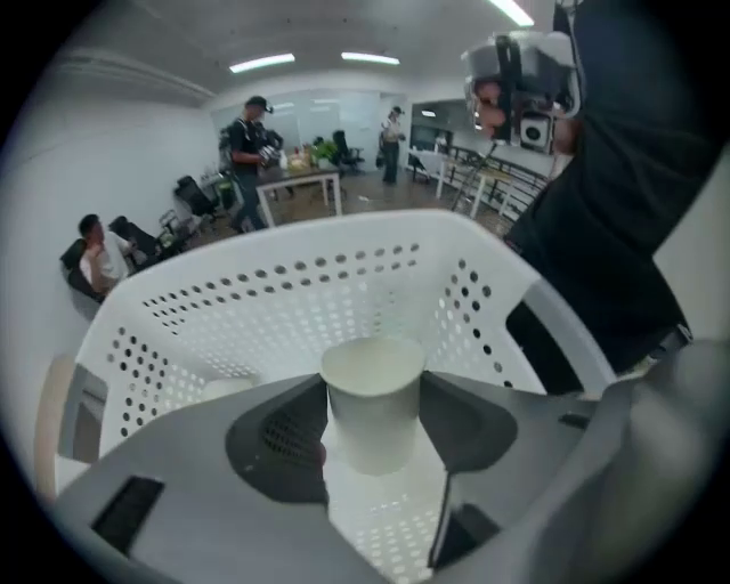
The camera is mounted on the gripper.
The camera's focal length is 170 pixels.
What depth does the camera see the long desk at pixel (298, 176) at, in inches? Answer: 51.9 in
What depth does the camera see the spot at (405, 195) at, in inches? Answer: 123.5 in
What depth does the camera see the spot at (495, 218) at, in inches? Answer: 104.9 in
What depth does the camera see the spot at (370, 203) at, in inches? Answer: 110.4 in
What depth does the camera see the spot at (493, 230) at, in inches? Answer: 92.7 in
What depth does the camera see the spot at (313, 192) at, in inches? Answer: 126.2 in
